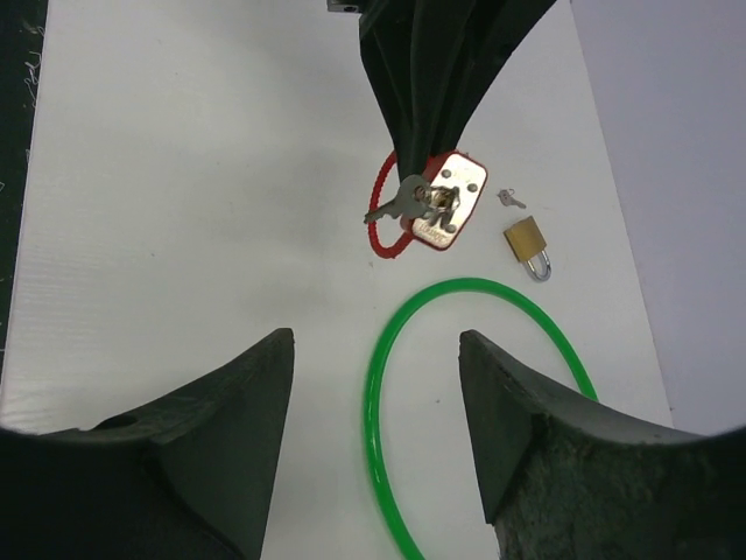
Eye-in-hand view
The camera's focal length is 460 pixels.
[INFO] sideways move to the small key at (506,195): 5.7in right.
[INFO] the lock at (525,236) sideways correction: 6.3in right.
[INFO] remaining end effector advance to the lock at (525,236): 10.9in.
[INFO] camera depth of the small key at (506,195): 20.3in.
